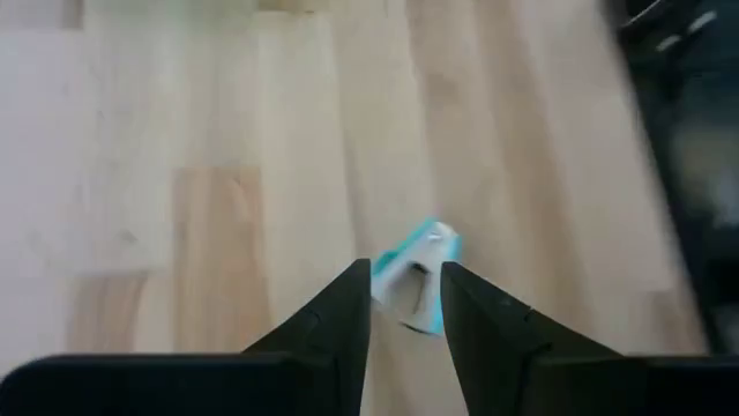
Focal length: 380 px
Q1. So how far away from us is the spot at <542, 297> in this picture?
A: 67.2 cm
B: 24.3 cm
C: 40.4 cm
D: 14.6 cm
A1. B

Q2. Compare the depth of the spot at <543, 239> and the spot at <244, 310>. Which is farther?
A: the spot at <543, 239>
B: the spot at <244, 310>
A2. A

Q3. What's the depth to the spot at <359, 47>?
A: 26.8 cm
B: 47.7 cm
A3. A

Q4. Tell me how far it is between the spot at <214, 99> and the spot at <542, 297>.
A: 13.3 cm
B: 7.2 cm
C: 24.5 cm
D: 3.9 cm
A4. C

Q5. Which object, the spot at <128, 313> or the spot at <214, 99>, has more distance to the camera?
A: the spot at <214, 99>
B: the spot at <128, 313>
A5. A

Q6. please estimate depth for the spot at <441, 135>
A: 13.8 cm
B: 26.1 cm
A6. B

Q7. From the spot at <128, 313>, how far is the spot at <244, 310>?
A: 2.6 cm
B: 5.6 cm
A7. B

